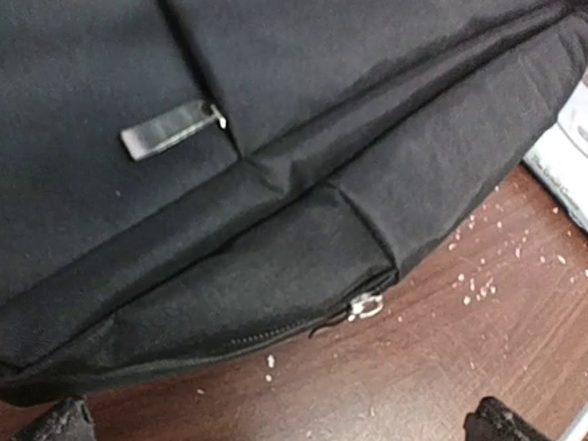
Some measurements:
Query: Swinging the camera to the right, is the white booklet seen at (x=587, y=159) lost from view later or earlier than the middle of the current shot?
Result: later
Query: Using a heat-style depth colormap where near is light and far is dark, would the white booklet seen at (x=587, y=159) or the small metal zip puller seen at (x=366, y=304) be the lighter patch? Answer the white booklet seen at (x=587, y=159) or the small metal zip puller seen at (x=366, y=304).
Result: the small metal zip puller
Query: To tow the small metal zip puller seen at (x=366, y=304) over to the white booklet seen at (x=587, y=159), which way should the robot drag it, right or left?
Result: right
